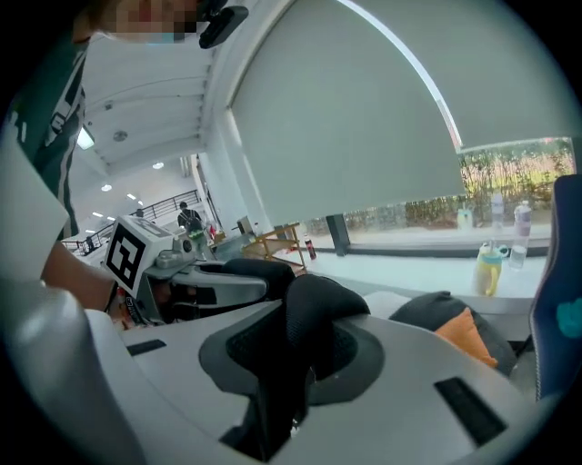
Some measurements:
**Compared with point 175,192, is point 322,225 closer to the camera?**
yes

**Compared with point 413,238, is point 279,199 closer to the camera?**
no

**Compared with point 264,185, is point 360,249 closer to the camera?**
yes

